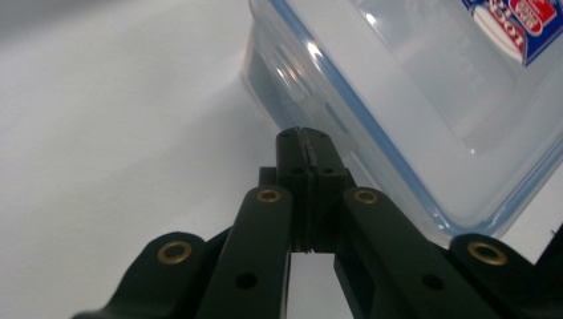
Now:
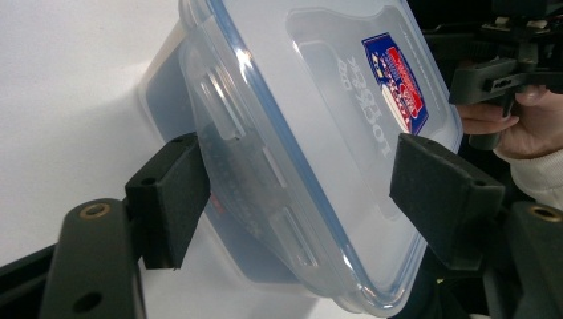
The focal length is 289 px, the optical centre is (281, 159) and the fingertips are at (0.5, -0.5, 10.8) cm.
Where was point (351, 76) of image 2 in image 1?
[424, 11]
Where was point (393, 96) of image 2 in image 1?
[495, 16]
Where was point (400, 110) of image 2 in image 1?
[506, 32]
